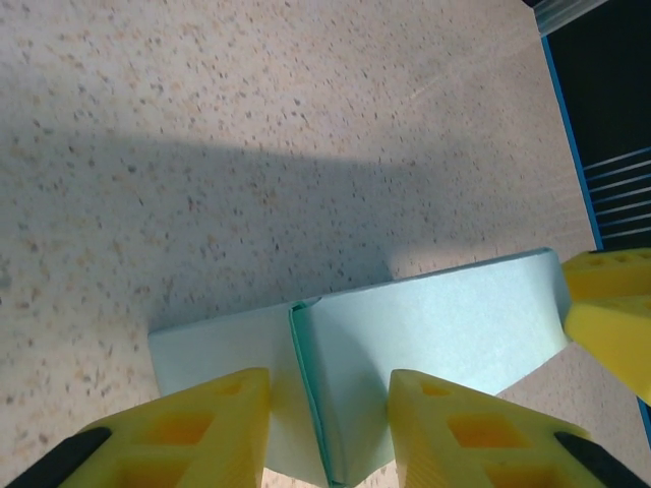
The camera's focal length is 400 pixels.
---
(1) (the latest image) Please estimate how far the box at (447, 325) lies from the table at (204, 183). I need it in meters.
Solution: 0.130m
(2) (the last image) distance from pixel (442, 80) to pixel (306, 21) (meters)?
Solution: 0.158m
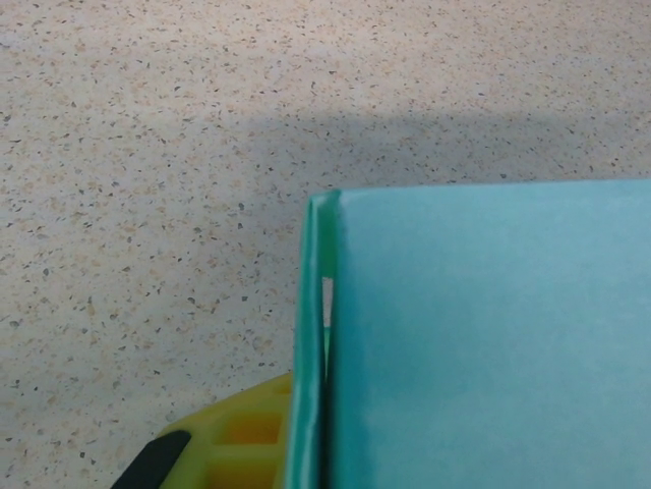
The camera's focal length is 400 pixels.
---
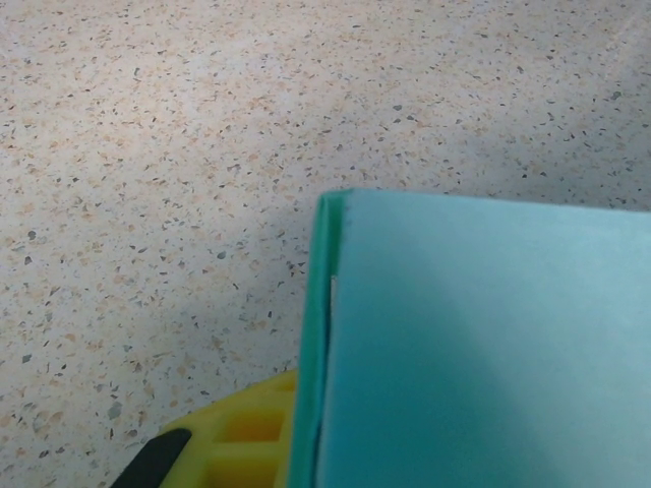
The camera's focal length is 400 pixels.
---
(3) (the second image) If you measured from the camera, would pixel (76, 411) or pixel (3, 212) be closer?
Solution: pixel (76, 411)
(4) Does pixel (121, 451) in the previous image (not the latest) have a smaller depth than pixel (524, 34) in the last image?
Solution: yep
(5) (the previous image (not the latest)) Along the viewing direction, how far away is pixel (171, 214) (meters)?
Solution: 0.211m
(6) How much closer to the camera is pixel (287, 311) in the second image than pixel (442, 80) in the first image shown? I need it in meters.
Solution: 0.162m
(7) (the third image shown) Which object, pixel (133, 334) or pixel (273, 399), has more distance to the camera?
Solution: pixel (133, 334)
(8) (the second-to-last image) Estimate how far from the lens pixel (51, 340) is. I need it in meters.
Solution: 0.178m
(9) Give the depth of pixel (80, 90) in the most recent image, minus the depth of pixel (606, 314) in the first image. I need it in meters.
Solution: 0.054m
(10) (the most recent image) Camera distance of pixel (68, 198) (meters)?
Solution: 0.169m
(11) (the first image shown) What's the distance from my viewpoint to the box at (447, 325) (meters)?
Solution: 0.116m
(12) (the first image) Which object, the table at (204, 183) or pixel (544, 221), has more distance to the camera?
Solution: pixel (544, 221)
